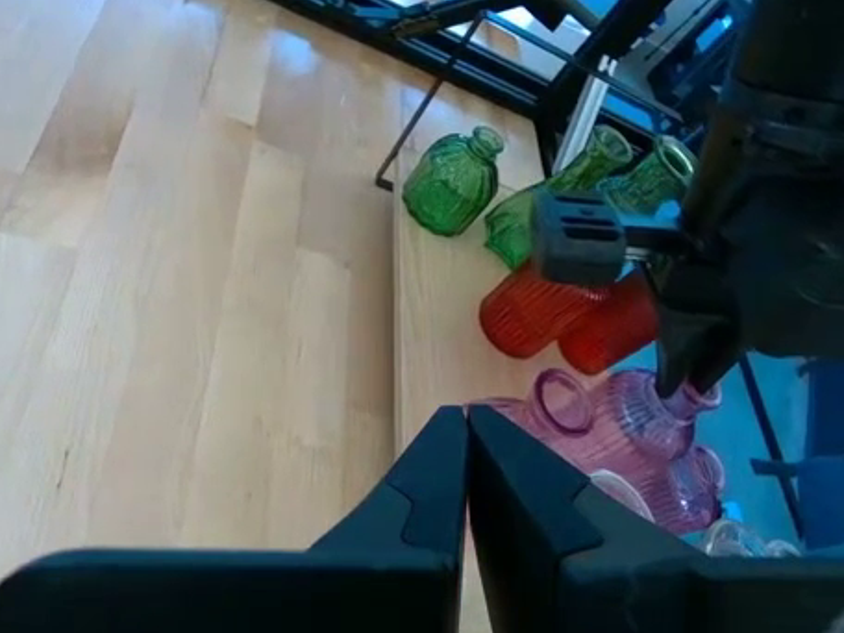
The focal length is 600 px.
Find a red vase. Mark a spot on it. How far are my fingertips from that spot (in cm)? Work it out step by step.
Where the fingertips would meet: at (460, 429), depth ≈ 11.0 cm
Red vase: at (533, 308), depth ≈ 43.6 cm
Forward = object depth - fingertip depth = 43.6 - 11.0 = 32.6 cm
Right of the fingertips ≈ 8.3 cm
Down from the fingertips ≈ -3.1 cm
Straight-line distance = sqrt(forward^2 + right^2 + down^2) = sqrt(32.6^2 + 8.3^2 + (-3.1)^2) = 33.8 cm
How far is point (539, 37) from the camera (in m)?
0.659
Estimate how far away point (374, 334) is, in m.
0.467
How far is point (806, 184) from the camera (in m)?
0.211
